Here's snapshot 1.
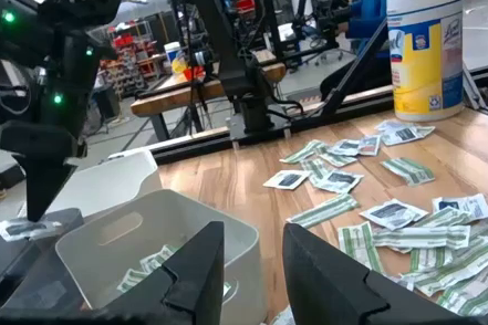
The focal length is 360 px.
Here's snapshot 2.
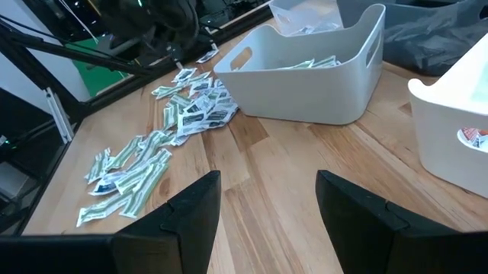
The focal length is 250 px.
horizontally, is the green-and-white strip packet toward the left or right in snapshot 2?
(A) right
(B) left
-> (B)
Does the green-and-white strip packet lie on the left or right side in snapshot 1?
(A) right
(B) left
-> (A)
